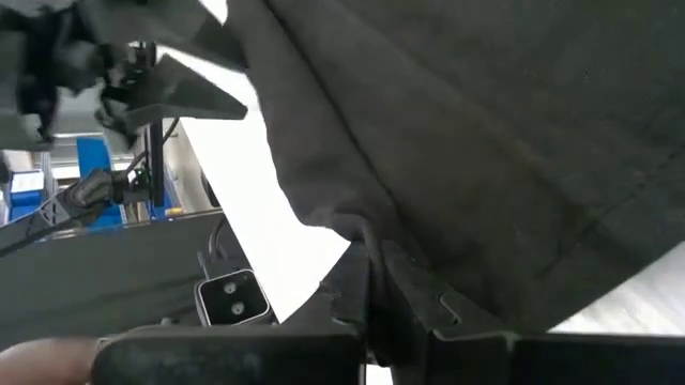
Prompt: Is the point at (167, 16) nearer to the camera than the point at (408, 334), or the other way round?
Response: the point at (408, 334)

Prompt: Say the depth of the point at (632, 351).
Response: roughly 1.4 inches

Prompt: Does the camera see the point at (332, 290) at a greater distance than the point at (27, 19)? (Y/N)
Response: N

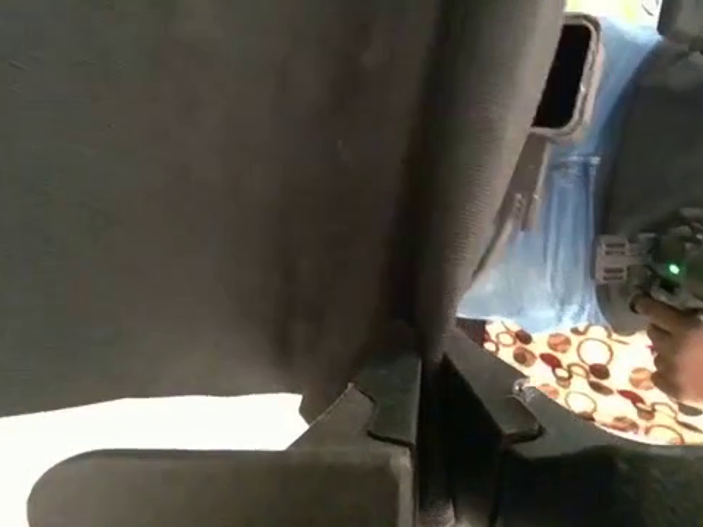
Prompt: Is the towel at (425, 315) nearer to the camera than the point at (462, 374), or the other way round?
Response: the point at (462, 374)

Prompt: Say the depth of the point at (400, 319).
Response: roughly 4.2 inches

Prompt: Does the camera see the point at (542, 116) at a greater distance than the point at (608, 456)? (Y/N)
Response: Y

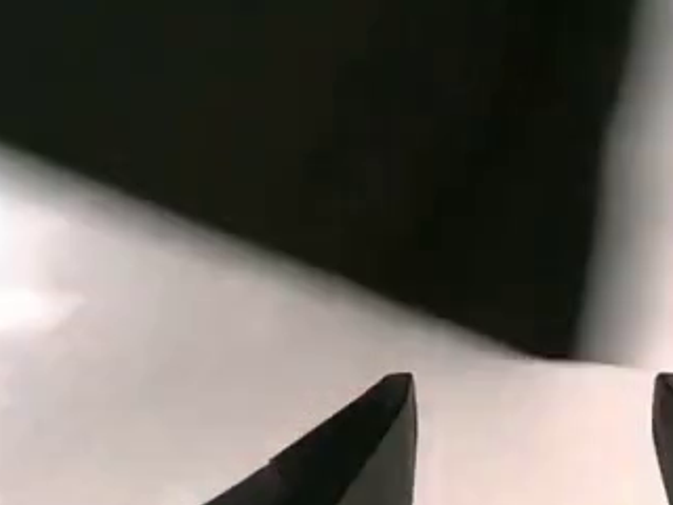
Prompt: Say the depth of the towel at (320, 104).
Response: roughly 6.0 inches

